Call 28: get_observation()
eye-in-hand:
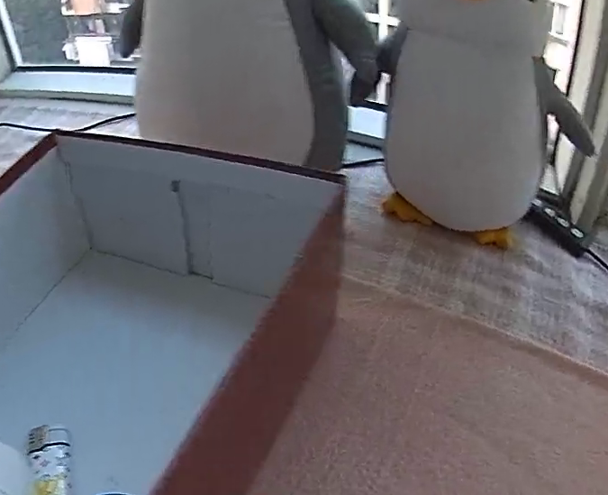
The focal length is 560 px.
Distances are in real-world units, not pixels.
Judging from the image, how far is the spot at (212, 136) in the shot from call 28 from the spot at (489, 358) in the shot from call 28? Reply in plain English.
The real-world distance between the spot at (212, 136) in the shot from call 28 and the spot at (489, 358) in the shot from call 28 is approximately 25.1 centimetres.
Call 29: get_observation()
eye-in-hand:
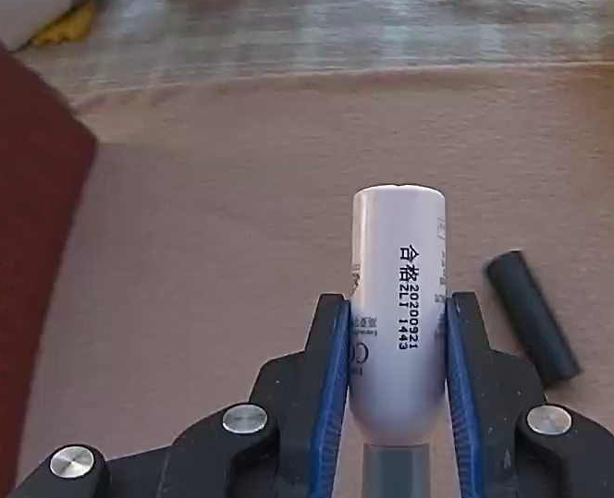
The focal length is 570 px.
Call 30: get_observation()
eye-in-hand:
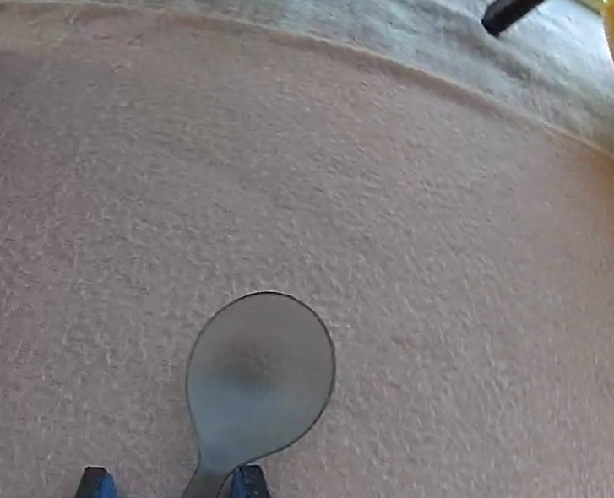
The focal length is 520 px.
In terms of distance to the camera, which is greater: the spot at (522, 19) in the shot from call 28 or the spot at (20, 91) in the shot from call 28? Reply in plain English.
Of the spot at (522, 19) in the shot from call 28 and the spot at (20, 91) in the shot from call 28, the camera is farther from the spot at (20, 91) in the shot from call 28.
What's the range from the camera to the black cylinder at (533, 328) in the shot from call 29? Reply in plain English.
From where the picture was taken, the black cylinder at (533, 328) in the shot from call 29 is about 18.6 centimetres away.
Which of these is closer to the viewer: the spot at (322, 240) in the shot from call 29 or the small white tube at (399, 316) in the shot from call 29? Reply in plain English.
Of the spot at (322, 240) in the shot from call 29 and the small white tube at (399, 316) in the shot from call 29, nearest the camera position is the small white tube at (399, 316) in the shot from call 29.
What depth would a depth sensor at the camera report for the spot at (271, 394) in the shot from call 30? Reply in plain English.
Seen from the camera, the spot at (271, 394) in the shot from call 30 lies at a depth of 12.7 centimetres.
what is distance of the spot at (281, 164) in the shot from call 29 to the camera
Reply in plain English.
The distance from the camera to the spot at (281, 164) in the shot from call 29 is 26.4 centimetres.
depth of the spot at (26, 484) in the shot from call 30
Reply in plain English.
The estimated depth of the spot at (26, 484) in the shot from call 30 from the camera is 10.7 centimetres.
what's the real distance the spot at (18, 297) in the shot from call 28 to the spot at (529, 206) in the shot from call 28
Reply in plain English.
Taking depth into account, the spot at (18, 297) in the shot from call 28 and the spot at (529, 206) in the shot from call 28 are 36.7 centimetres apart.
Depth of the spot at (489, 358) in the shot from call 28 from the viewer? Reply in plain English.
The z-distance from the camera to the spot at (489, 358) in the shot from call 28 is 32.9 centimetres.
